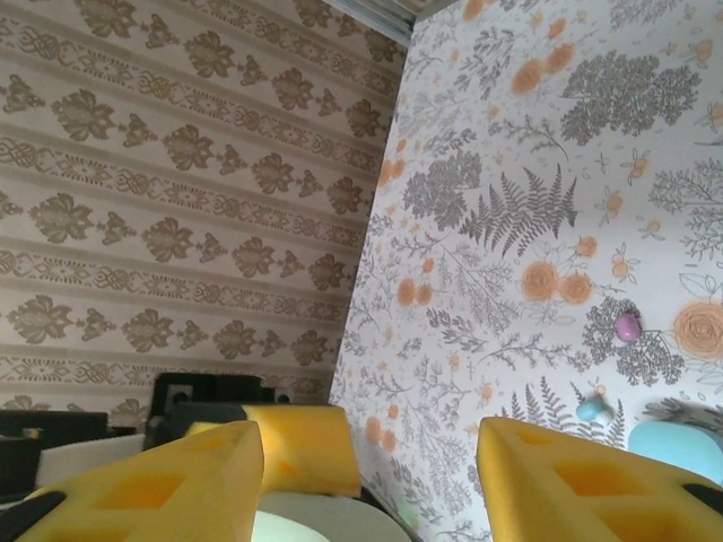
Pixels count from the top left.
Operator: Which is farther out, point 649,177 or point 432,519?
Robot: point 432,519
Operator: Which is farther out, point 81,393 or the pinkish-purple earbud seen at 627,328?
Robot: point 81,393
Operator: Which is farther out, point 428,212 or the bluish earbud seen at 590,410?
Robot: point 428,212
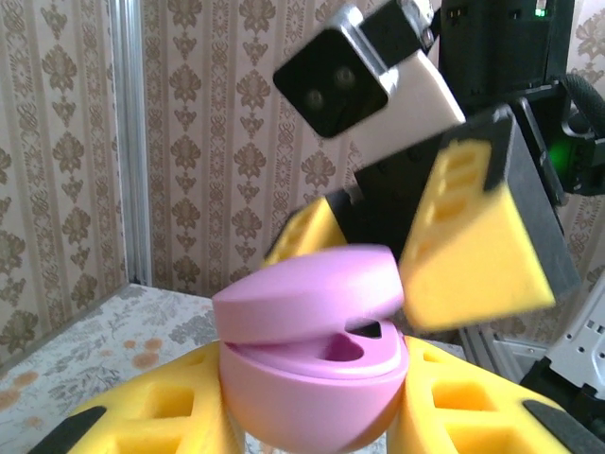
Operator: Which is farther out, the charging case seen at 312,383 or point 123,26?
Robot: point 123,26
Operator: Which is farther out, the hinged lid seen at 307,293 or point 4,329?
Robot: point 4,329
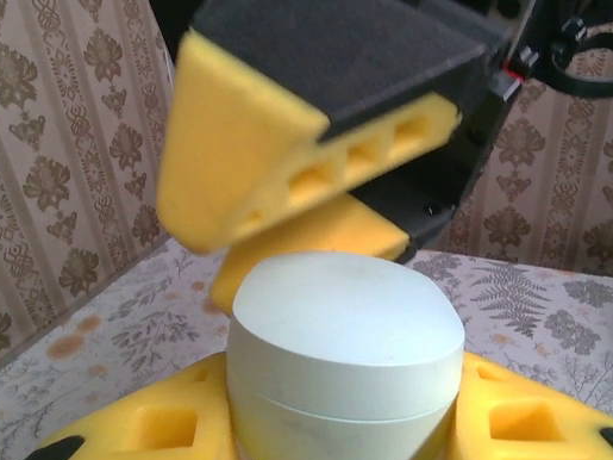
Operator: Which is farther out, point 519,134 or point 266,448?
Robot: point 519,134
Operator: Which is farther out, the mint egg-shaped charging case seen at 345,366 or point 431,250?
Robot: point 431,250
